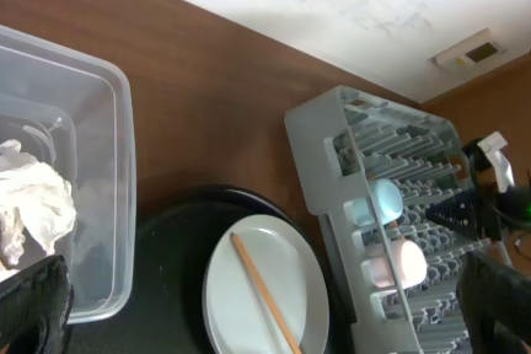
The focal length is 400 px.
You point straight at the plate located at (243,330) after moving twenty-four millimetres left and three hundred millimetres down.
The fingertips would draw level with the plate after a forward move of two hundred sixteen millimetres.
